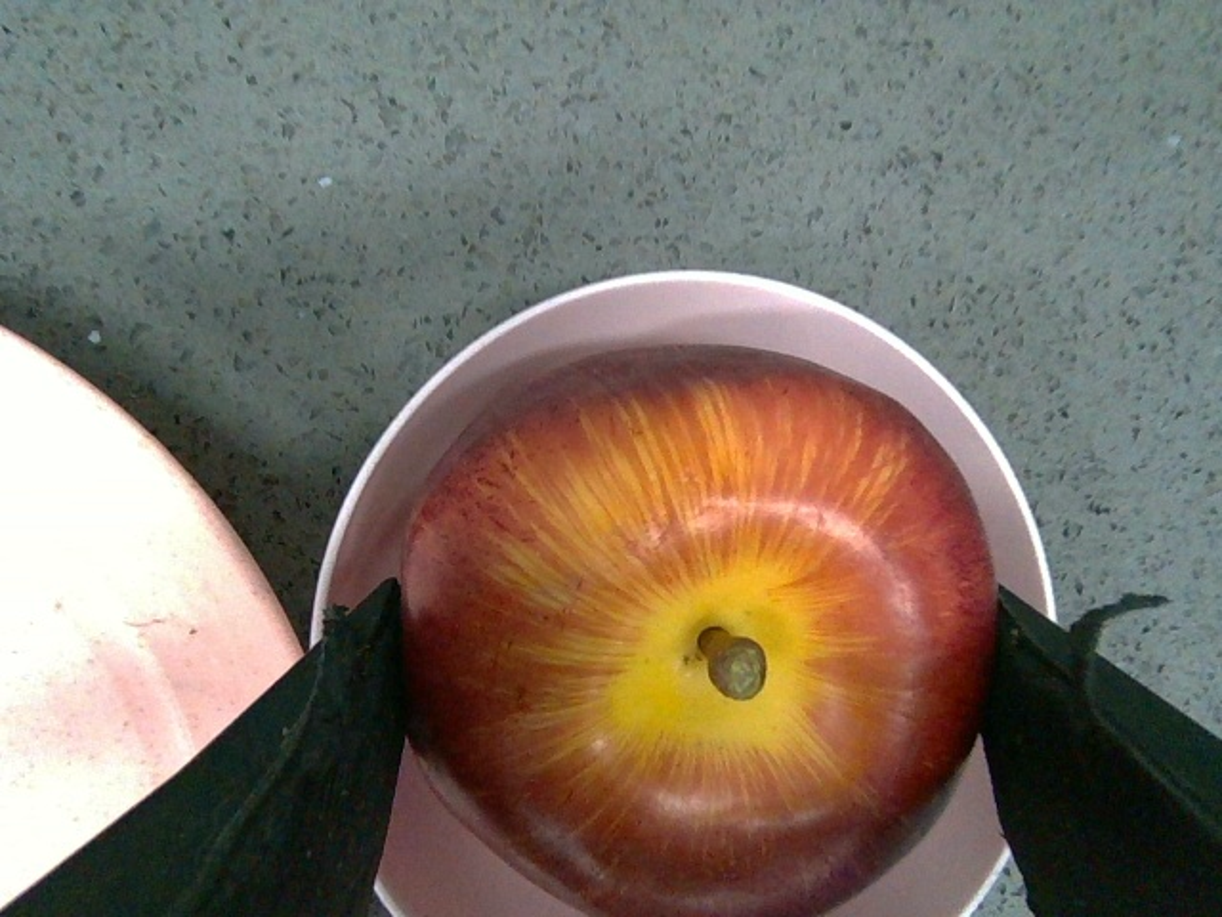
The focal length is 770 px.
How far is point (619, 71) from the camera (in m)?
0.179
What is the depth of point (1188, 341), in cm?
19.8
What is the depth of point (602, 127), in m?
0.176
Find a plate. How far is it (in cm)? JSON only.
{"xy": [146, 629], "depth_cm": 13.1}
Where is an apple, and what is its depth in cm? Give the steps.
Location: (701, 587)
Endpoints: (405, 631), (993, 631)
Size in pixels = 993 − 405 = 588 px
Actual size ≈ 6.8 cm
Depth = focal length × actual size ÷ size in pixels = 770 × 6.8 ÷ 588 = 8.9 cm
